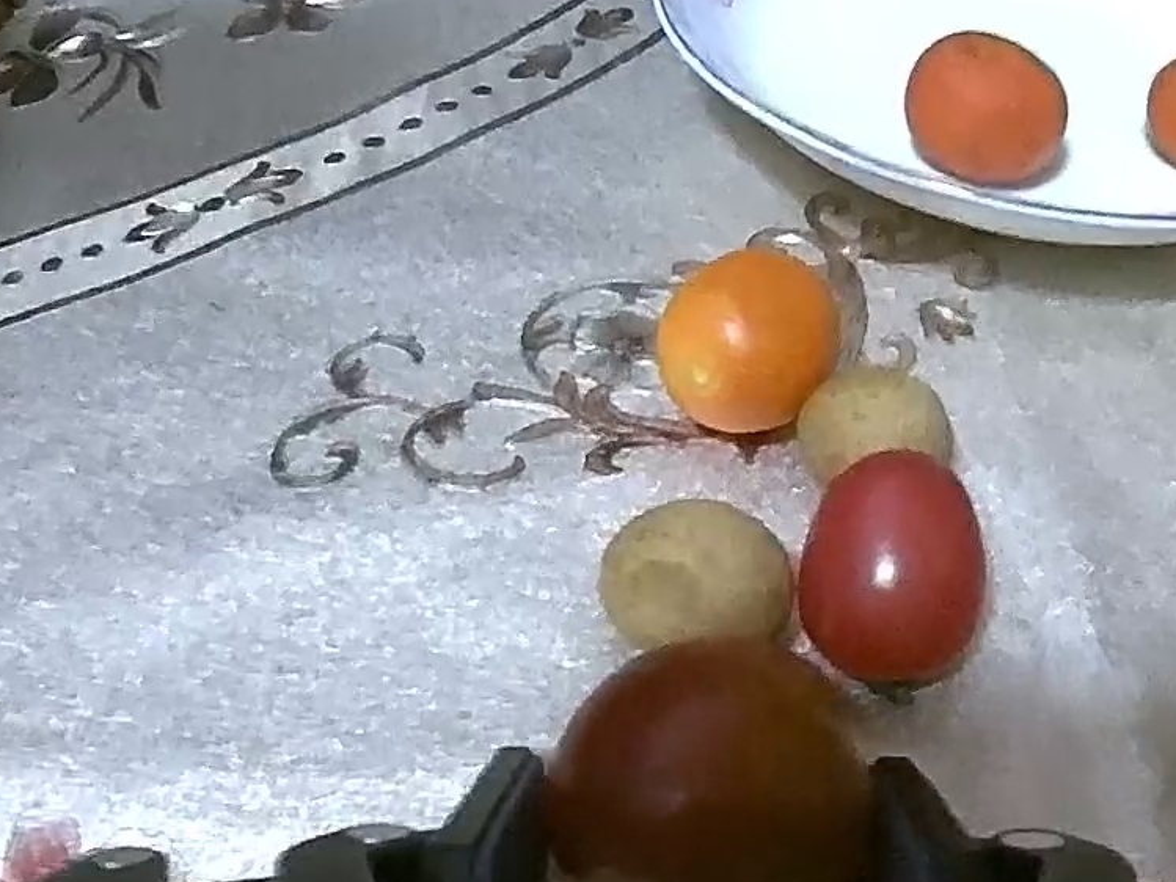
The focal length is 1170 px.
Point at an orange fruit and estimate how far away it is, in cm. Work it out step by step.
Location: (749, 330)
Edge pixels: (687, 415), (806, 265)
Size in pixels = √((806 − 687)² + (415 − 265)²) = 191 px
Actual size ≈ 3.3 cm
Distance from the camera = focal length × actual size / size in pixels = 1170 × 3.3 / 191 = 20.2 cm
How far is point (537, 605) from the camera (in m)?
0.187
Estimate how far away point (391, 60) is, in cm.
28.4
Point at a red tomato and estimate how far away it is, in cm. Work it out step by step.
Location: (889, 570)
Edge pixels: (891, 451), (891, 685)
Size in pixels = 685 − 451 = 234 px
Actual size ≈ 3.4 cm
Distance from the camera = focal length × actual size / size in pixels = 1170 × 3.4 / 234 = 17.0 cm
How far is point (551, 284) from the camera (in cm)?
23.3
